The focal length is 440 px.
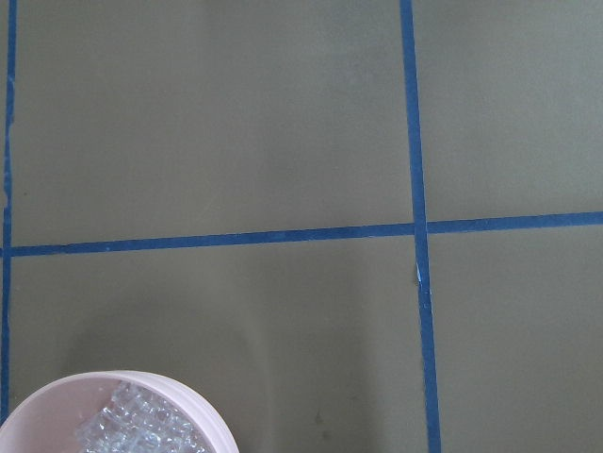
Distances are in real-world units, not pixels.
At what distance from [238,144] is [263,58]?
84mm

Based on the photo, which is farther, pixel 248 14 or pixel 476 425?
pixel 248 14

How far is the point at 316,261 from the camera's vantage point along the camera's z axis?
38.2cm

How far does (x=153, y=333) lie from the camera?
404 mm

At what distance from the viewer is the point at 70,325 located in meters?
0.421

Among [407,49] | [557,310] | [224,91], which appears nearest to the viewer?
[557,310]

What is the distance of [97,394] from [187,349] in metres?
0.079

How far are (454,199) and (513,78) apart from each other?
11.2 centimetres

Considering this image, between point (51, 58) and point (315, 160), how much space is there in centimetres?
29.8

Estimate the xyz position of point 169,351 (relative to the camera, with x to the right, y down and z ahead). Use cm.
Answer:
(-12.2, 11.6, 40.0)

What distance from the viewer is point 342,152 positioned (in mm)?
384

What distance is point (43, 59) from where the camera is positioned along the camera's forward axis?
44.8cm

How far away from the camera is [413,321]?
36.3cm

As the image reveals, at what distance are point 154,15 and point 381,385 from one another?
0.405 metres

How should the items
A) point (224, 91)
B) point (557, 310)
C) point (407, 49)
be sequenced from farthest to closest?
1. point (224, 91)
2. point (407, 49)
3. point (557, 310)

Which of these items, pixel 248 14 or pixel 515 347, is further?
pixel 248 14

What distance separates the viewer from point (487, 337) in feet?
1.154

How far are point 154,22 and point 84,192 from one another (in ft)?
0.593

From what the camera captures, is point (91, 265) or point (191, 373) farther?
point (91, 265)

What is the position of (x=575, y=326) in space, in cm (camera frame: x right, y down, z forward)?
(21.4, 7.9, 34.1)

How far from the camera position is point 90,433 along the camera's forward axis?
1.193 ft

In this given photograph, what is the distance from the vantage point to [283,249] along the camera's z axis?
15.27 inches

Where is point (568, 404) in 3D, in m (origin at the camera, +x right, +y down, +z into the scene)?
(0.207, 0.139, 0.338)
